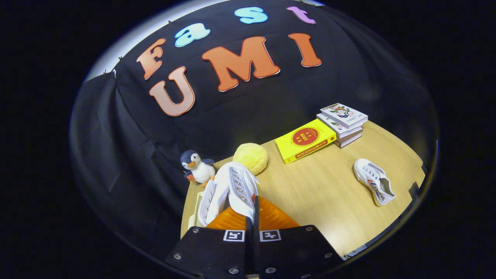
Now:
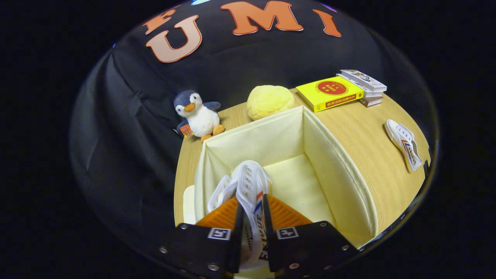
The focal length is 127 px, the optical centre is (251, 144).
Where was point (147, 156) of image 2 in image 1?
[160, 190]
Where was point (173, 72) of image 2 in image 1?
[177, 124]
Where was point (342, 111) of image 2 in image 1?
[313, 158]
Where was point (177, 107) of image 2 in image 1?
[183, 163]
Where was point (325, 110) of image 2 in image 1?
[296, 160]
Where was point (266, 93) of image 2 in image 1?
[243, 155]
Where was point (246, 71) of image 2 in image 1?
[236, 126]
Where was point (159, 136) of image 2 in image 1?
[170, 175]
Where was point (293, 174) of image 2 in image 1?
hidden
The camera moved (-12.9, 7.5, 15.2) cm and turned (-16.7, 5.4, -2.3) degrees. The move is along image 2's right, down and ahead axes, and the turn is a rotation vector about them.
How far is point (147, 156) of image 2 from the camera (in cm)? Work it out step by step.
In image 1: (160, 190)
Lens distortion: too large to triangulate
Estimated depth: about 61.1 cm
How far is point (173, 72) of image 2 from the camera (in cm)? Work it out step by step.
In image 1: (177, 124)
Lens distortion: too large to triangulate
Estimated depth: about 47.1 cm
